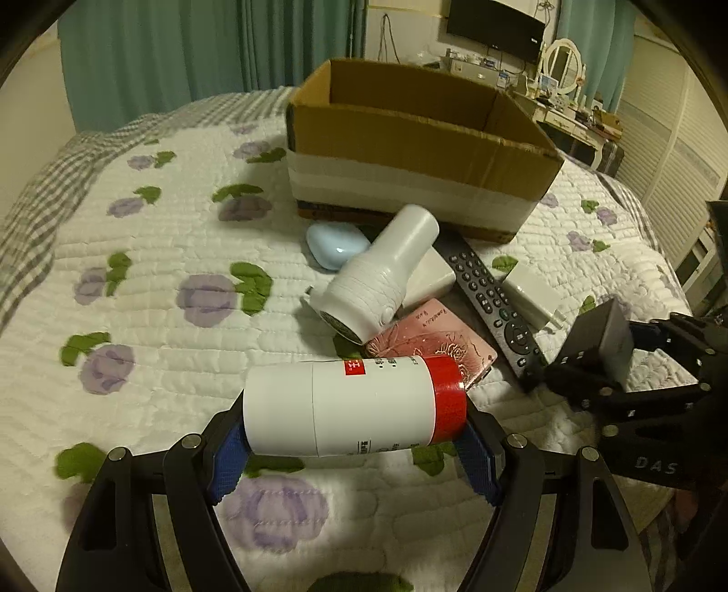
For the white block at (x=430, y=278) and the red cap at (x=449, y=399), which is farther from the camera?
The white block.
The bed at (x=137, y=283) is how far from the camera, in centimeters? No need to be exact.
About 17 centimeters.
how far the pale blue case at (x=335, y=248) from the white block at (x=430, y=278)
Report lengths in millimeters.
About 74 millimeters.
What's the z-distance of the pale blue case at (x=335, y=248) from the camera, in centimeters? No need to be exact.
About 21 centimeters.
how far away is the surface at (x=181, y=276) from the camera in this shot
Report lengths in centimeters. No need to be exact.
About 18 centimeters.
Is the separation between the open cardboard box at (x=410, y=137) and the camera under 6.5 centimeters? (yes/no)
No.
